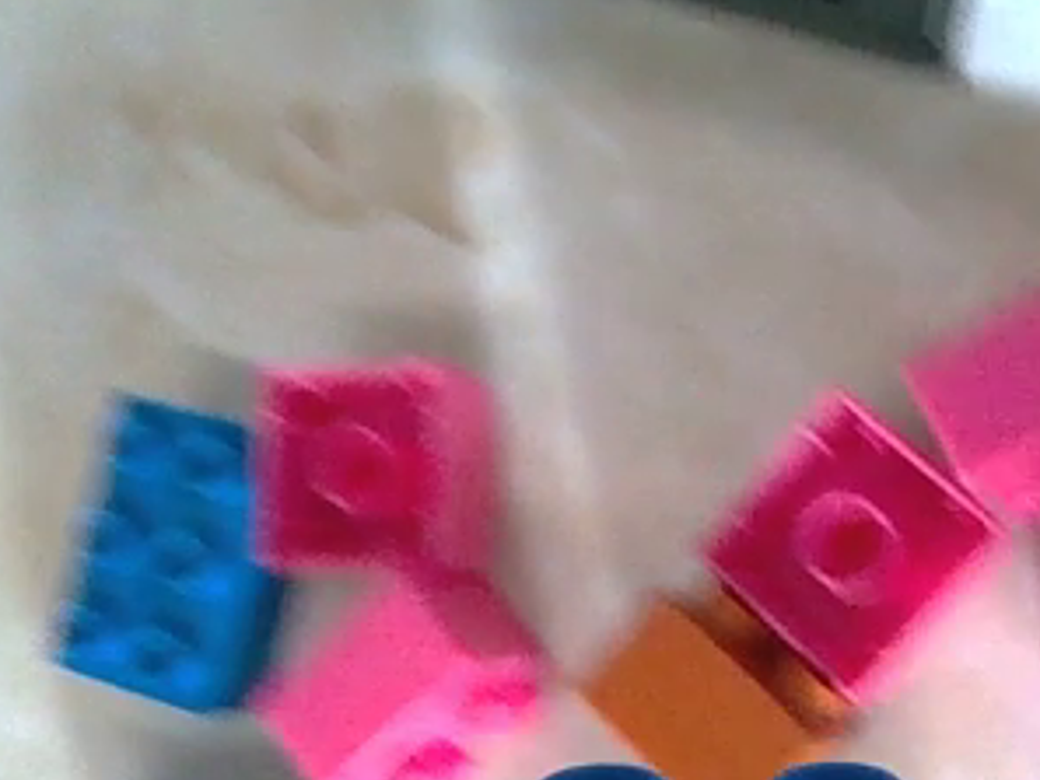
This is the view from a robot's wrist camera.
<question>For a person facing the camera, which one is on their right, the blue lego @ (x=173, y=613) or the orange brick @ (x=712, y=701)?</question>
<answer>the blue lego</answer>
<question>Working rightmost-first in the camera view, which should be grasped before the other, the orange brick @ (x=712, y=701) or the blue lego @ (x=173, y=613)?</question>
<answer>the orange brick</answer>
